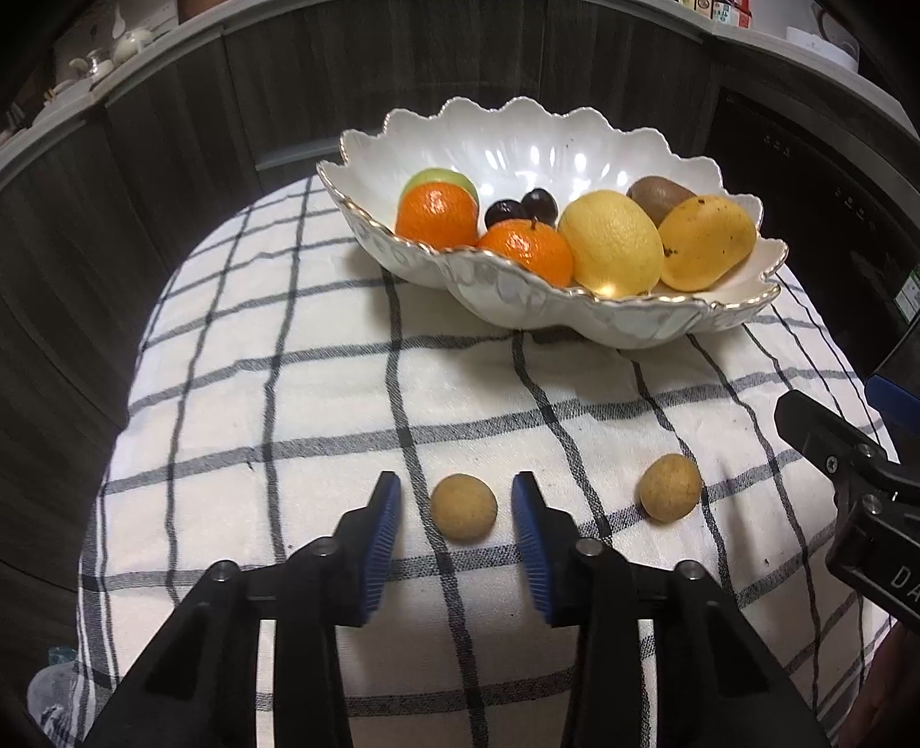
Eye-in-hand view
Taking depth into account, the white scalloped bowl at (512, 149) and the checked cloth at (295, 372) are 26.2 centimeters apart.
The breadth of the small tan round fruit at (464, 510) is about 2.2 centimeters.
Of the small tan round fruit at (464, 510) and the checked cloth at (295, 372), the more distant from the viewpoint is the checked cloth.
